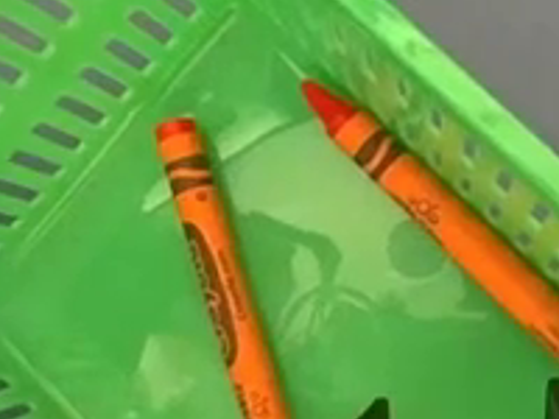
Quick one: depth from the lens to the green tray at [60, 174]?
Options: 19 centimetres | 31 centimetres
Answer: 19 centimetres
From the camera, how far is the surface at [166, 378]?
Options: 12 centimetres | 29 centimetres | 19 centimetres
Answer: 19 centimetres
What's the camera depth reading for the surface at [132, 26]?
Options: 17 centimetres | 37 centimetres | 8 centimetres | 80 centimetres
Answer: 17 centimetres
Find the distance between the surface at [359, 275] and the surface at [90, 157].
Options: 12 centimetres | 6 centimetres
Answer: 6 centimetres
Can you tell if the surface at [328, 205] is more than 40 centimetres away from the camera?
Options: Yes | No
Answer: No
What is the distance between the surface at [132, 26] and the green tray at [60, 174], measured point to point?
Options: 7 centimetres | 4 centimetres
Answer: 4 centimetres
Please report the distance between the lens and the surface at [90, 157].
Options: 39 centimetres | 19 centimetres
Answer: 19 centimetres
